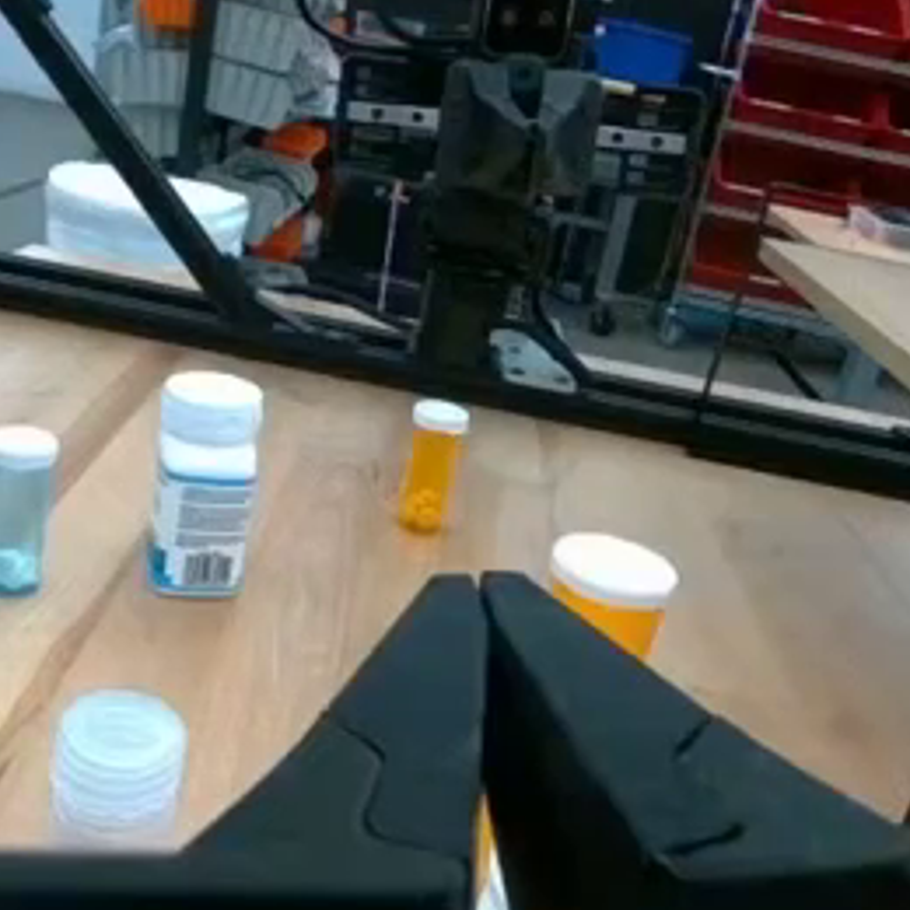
Operator: 1in wide hole, the bottle at column 211, row 404 pass or not
Robot: no
Operator: Guess the length of the bottle at column 211, row 404. Use inches.
Robot: I make the bottle at column 211, row 404 about 3.5in.
